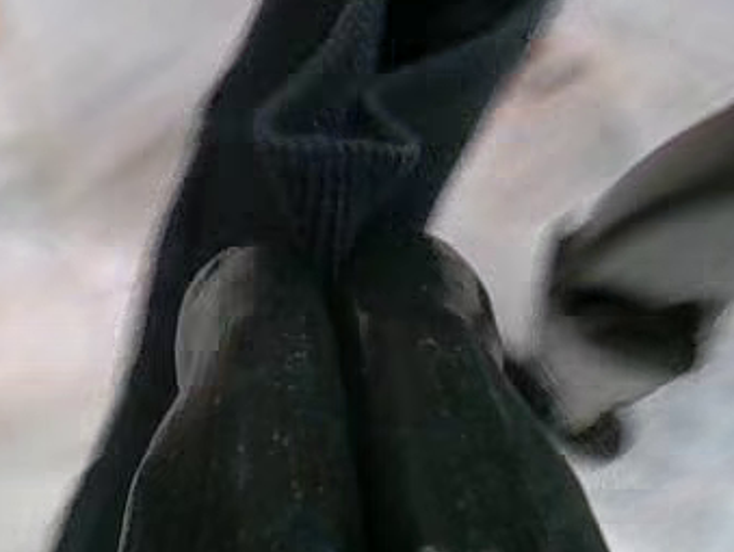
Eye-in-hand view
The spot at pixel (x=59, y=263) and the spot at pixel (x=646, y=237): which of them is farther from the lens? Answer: the spot at pixel (x=59, y=263)
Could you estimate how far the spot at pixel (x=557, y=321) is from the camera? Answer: around 21.5 inches
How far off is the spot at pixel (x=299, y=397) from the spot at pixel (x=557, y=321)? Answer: around 19.5 inches
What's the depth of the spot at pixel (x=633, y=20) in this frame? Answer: around 40.1 inches
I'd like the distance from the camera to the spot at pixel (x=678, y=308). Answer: around 19.4 inches
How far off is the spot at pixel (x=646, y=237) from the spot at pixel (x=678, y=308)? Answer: around 2.8 inches
